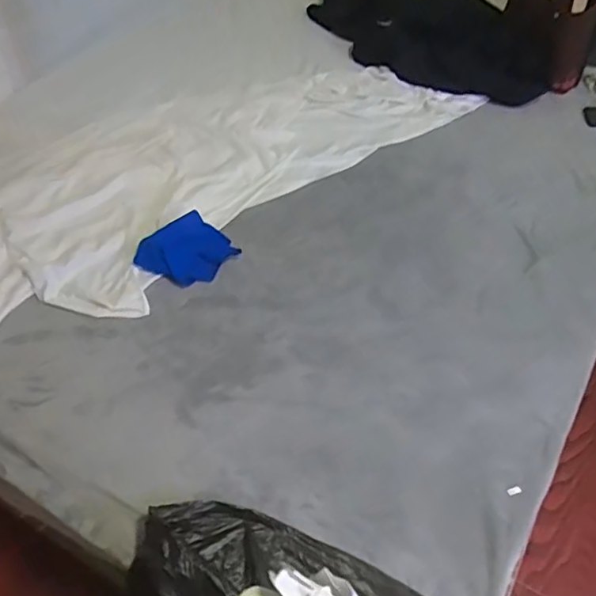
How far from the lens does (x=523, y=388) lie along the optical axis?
3.688ft

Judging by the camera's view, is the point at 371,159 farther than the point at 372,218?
Yes

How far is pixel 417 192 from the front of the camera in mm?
1484

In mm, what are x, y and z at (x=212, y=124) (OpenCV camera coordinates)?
(-219, -441, 1540)

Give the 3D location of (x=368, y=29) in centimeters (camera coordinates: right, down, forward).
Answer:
(21.0, -80.3, 185.0)

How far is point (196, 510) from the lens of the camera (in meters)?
0.908

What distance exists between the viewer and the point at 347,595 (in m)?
0.614

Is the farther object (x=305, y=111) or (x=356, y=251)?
(x=305, y=111)

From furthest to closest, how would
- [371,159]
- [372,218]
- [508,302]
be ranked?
[371,159] > [372,218] > [508,302]

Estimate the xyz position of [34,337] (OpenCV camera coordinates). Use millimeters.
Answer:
(-499, 75, 1105)

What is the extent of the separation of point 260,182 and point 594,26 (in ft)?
3.405

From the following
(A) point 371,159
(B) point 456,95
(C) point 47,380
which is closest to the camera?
(C) point 47,380

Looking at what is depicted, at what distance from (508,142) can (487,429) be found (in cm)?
85.3

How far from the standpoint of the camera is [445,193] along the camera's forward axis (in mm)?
1490

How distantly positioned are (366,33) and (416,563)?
1.526 m

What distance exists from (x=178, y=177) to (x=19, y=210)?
36.2 cm

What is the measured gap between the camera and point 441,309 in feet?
4.059

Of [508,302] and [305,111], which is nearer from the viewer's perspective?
[508,302]

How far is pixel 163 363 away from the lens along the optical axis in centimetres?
109.6

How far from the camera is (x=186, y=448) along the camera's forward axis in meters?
0.990

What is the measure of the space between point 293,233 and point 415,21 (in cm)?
88.0

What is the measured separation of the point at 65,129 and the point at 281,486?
41.36 inches

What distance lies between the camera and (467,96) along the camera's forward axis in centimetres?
175.1
